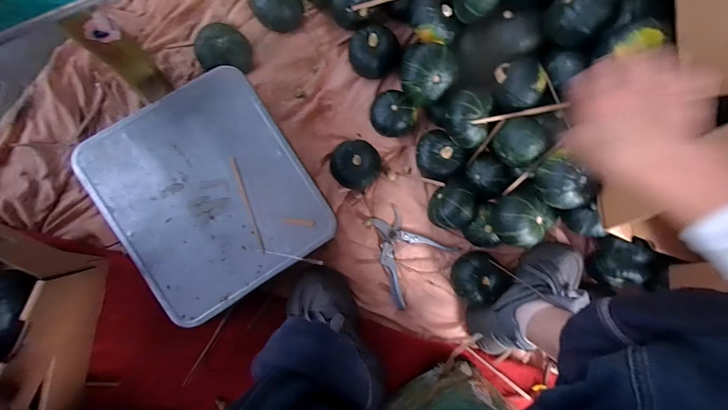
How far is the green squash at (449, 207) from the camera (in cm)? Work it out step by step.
Edges: (427, 207), (477, 207)
True size: about 9.4 cm
Size in pixels = 477 - 427 = 50 px
Focal length: about 320 px
Distance = focal length * true size / size in pixels = 320 * 9.4 / 50 = 60.2 cm
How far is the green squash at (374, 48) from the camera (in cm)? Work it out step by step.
Edges: (374, 23), (374, 79)
True size: about 10.6 cm
Size in pixels = 79 - 23 = 56 px
Distance = focal length * true size / size in pixels = 320 * 10.6 / 56 = 60.6 cm
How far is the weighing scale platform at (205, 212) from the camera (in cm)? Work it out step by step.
Edges: (147, 105), (262, 283)
True size: about 34.4 cm
Size in pixels = sqrt((262 - 147)^2 + (283 - 105)^2) = 212 px
Distance = focal length * true size / size in pixels = 320 * 34.4 / 212 = 51.9 cm
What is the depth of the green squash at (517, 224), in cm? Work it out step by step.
Edges: (491, 221), (549, 221)
True size: about 10.3 cm
Size in pixels = 549 - 491 = 58 px
Distance = focal length * true size / size in pixels = 320 * 10.3 / 58 = 56.8 cm
